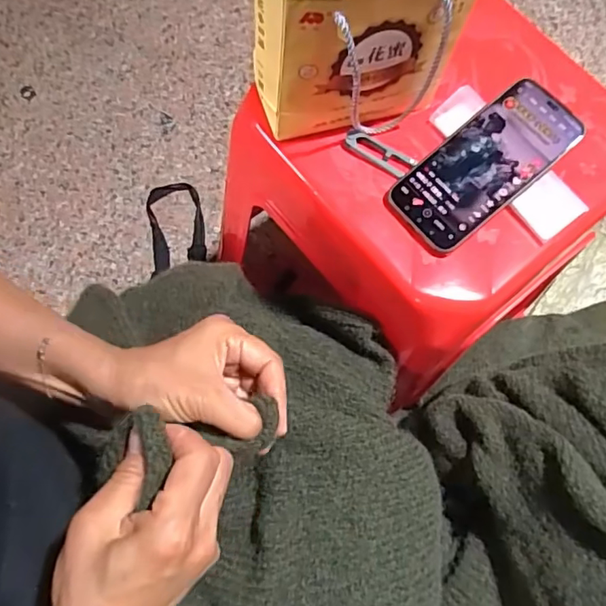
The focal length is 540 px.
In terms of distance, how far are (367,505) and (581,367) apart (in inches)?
11.97

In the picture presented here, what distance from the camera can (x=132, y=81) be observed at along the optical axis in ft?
3.417

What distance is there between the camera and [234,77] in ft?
3.524

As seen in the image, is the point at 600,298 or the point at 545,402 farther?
the point at 600,298

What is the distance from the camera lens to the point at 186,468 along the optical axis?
0.956ft

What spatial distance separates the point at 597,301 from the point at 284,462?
76.5cm

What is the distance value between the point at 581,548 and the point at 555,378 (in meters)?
0.173

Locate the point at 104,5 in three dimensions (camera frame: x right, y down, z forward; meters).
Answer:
(-0.398, -0.598, 1.091)

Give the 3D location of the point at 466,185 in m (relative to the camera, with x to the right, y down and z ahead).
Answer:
(0.137, -0.099, 0.455)

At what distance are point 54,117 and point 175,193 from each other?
0.907 feet

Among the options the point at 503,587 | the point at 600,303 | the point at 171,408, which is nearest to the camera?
the point at 171,408

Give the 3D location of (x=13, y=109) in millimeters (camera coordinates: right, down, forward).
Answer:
(-537, -358, 1005)

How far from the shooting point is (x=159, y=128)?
1020 millimetres

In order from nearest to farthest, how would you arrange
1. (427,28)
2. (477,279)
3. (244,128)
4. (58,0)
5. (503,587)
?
1. (427,28)
2. (477,279)
3. (244,128)
4. (503,587)
5. (58,0)

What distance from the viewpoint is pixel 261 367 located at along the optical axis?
359mm

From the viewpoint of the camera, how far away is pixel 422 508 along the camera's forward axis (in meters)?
0.474

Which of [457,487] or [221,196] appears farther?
[221,196]

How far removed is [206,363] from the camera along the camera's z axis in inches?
13.45

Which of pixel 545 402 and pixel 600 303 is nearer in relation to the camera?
pixel 545 402

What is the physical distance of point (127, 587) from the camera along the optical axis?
26.8cm

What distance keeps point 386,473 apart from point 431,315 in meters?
0.137

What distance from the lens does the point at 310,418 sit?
0.422 meters

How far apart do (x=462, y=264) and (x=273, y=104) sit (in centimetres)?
20.7
